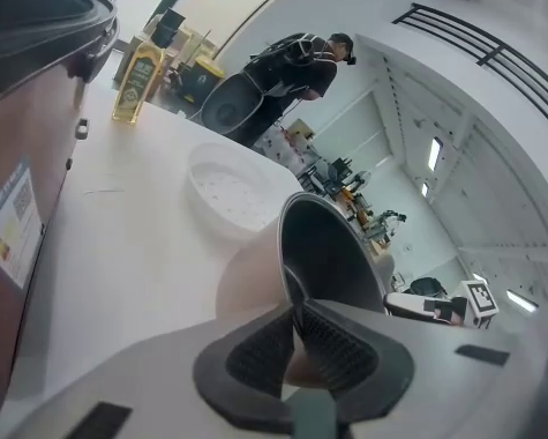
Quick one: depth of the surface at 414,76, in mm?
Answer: 1622 mm
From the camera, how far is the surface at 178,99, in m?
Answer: 1.719 m
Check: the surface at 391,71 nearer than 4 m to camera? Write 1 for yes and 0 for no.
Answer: 1
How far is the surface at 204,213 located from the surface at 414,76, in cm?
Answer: 331.5 cm
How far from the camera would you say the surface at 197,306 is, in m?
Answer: 0.190 m
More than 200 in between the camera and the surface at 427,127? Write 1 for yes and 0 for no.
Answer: 0
